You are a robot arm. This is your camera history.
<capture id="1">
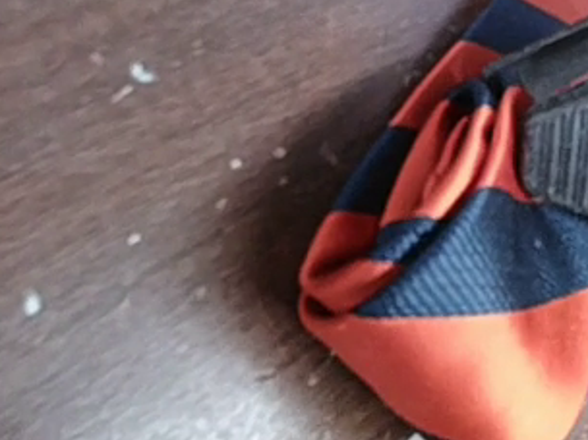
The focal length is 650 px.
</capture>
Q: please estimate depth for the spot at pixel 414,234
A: 95 mm
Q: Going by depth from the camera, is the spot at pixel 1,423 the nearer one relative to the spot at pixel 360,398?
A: yes
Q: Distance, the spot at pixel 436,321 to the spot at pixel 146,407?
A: 44 mm
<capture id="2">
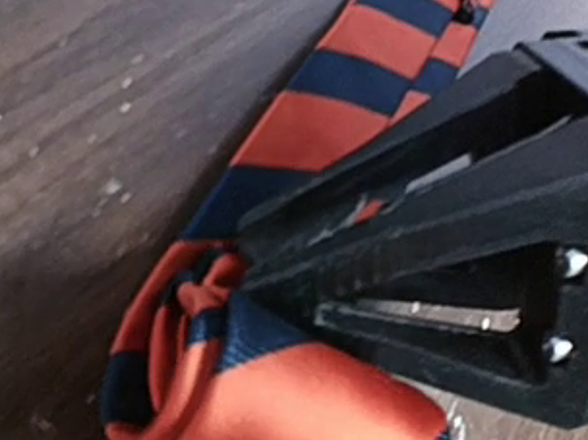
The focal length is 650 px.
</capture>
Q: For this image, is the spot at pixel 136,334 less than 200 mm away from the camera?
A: yes
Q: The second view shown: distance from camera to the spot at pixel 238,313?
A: 98 mm
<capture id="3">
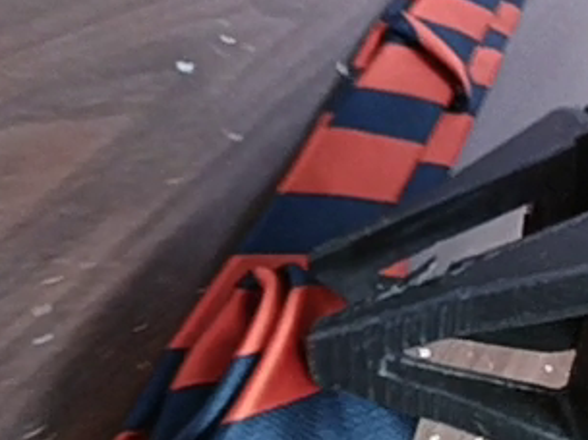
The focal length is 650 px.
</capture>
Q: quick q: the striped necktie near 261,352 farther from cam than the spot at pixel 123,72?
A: no
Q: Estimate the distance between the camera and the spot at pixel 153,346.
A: 156 mm
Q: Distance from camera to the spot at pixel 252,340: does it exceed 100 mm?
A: yes
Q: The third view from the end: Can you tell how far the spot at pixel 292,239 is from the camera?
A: 111 mm
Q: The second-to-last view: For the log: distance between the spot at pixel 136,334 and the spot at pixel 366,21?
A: 145 mm
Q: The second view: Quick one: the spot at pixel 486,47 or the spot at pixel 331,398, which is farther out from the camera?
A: the spot at pixel 486,47
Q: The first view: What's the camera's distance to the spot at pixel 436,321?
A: 93 mm
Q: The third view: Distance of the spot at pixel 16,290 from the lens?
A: 139 mm
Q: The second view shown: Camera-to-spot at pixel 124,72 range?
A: 151 mm
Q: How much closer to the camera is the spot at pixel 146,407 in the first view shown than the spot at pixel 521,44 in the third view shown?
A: 238 mm
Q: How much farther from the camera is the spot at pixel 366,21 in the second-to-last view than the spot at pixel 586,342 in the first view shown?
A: 111 mm
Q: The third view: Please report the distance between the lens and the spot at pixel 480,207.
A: 146 mm
